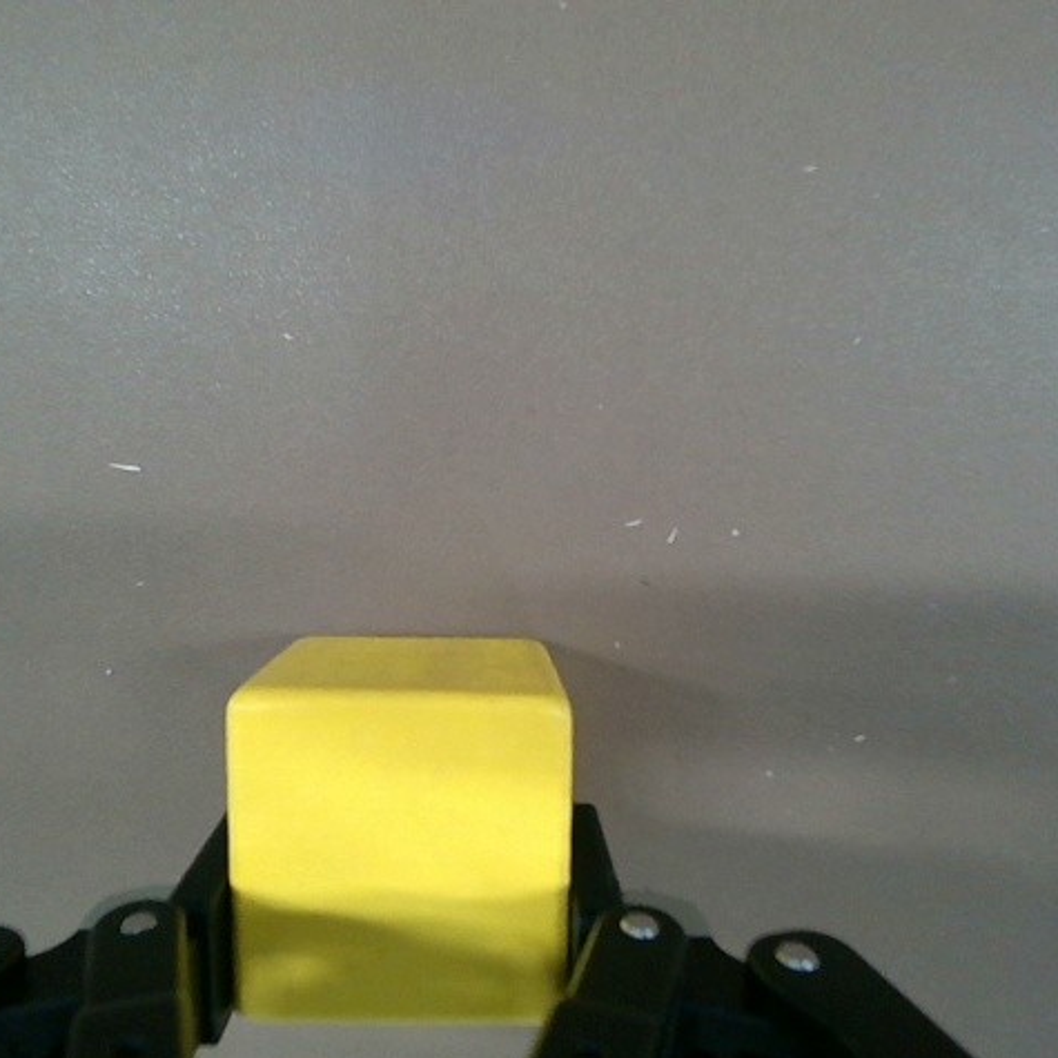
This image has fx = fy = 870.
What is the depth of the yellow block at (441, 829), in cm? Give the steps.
Real size ≈ 4.9 cm
Edge pixels: (230, 829), (569, 829)
Size in pixels = 569 - 230 = 339 px
Distance from the camera = focal length × real size / size in pixels = 870 × 4.9 / 339 = 12.6 cm
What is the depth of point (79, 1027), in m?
0.090
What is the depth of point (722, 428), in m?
0.162
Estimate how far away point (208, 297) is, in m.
0.168
